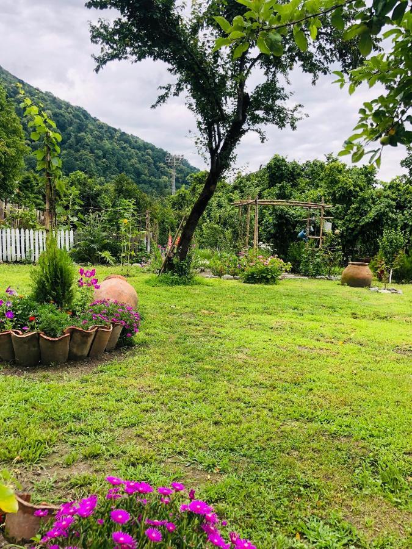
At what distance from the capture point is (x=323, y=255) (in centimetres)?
1277

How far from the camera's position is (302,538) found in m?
1.59

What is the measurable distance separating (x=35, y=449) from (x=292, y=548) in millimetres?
1556

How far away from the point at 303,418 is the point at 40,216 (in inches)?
525

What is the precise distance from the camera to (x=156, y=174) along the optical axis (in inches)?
1356

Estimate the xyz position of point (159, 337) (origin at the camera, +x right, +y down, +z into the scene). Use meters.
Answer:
(-0.61, 0.83, 4.38)

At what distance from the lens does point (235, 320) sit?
18.1 feet

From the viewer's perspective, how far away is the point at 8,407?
8.17 feet

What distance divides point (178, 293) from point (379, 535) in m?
6.27

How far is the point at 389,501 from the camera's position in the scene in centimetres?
183

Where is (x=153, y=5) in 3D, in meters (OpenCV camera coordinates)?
(-1.09, -5.60, 6.90)

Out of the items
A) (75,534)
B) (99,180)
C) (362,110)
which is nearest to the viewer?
(75,534)

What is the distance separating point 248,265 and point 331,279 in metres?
3.49

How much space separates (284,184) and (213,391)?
15.0 meters

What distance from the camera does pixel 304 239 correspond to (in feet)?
45.9

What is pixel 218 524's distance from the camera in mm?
1565

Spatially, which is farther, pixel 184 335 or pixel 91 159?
pixel 91 159

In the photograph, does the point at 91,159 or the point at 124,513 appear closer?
the point at 124,513

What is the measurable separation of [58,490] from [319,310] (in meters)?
5.74

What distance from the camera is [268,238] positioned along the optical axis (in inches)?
604

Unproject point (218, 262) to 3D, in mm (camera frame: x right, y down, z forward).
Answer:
(470, -436, 12156)

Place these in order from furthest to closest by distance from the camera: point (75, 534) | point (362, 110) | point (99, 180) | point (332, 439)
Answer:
1. point (99, 180)
2. point (332, 439)
3. point (362, 110)
4. point (75, 534)
